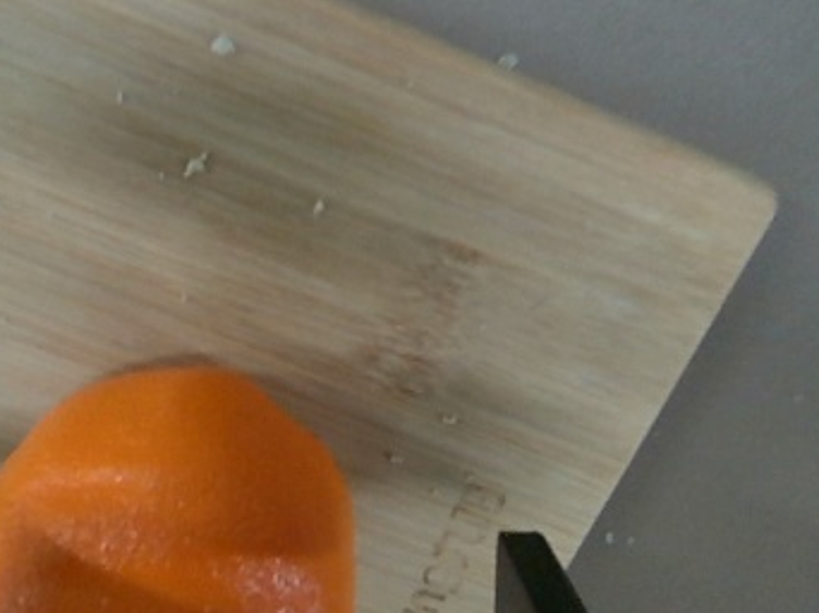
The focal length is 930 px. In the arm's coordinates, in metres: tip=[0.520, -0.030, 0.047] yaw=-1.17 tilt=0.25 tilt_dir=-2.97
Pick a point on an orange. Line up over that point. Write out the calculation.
Orange: at (161, 573)
Where the gripper would land: (225, 552)
Gap right in the picture: about -0.008 m
Gap up in the picture: about 0.007 m (as if seen from straight overhead; perspective puts the point's pixel below the landing spot)
Picture right, in the arm's axes = (cos(yaw), sin(yaw)) = (cos(-1.17), sin(-1.17)) = (0.390, -0.921)
Picture up, in the arm's axes = (-sin(yaw), cos(yaw)) = (0.921, 0.390)
Move = gap right * picture right + gap up * picture up = -0.008 * (0.390, -0.921) + 0.007 * (0.921, 0.390) = (0.003, 0.010) m
New position = tip + move = (0.520, -0.030) + (0.003, 0.010) = (0.523, -0.020) m
Length of the move = sqrt(0.003^2 + 0.010^2) = 0.010 m
Lined up before the move (within 0.02 m)? 0.010 < 0.02, so yes
